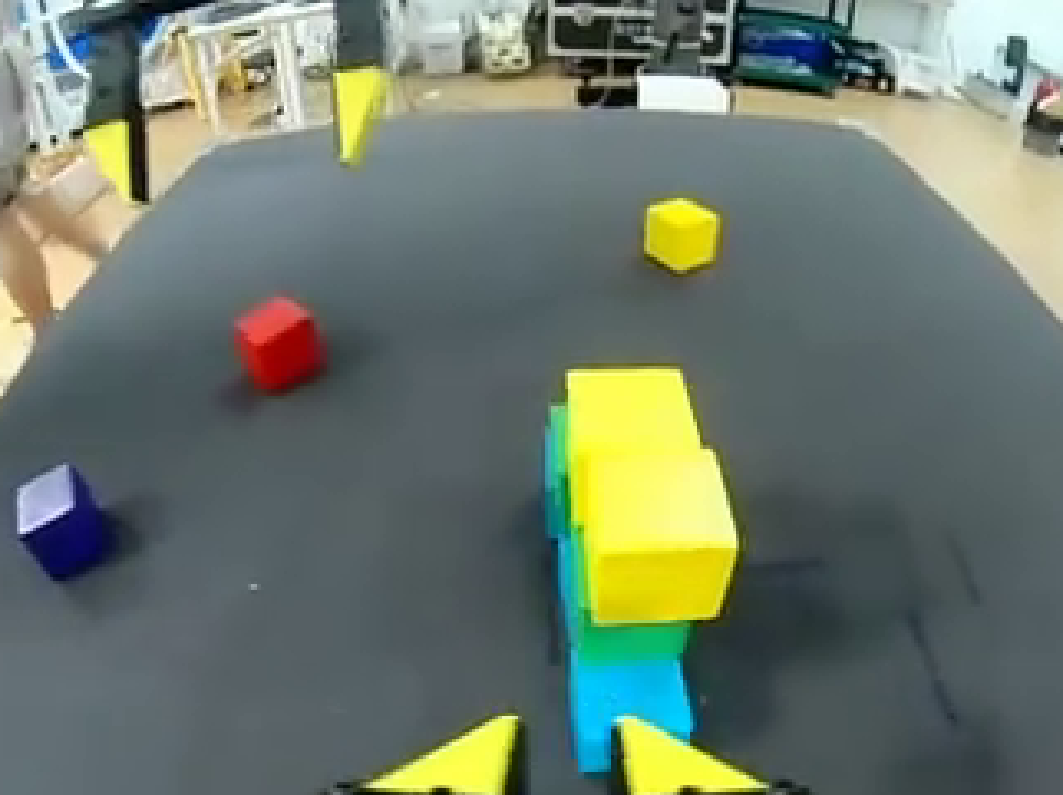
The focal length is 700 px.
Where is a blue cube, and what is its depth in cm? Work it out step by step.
Pixel: (612, 691)
Edges: (572, 715), (691, 715)
Apparent size = 691 − 572 = 119 px
True size ≈ 3.2 cm
Distance from the camera = focal length × true size ÷ apparent size = 700 × 3.2 ÷ 119 = 18.8 cm
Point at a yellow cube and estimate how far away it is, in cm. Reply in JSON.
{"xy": [661, 542], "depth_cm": 14.4}
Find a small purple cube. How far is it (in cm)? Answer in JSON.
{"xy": [61, 526], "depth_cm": 21.6}
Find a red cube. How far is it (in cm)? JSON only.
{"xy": [282, 344], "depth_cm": 30.1}
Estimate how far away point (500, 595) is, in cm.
23.7
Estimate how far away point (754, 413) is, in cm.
30.7
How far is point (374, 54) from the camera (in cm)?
22.3
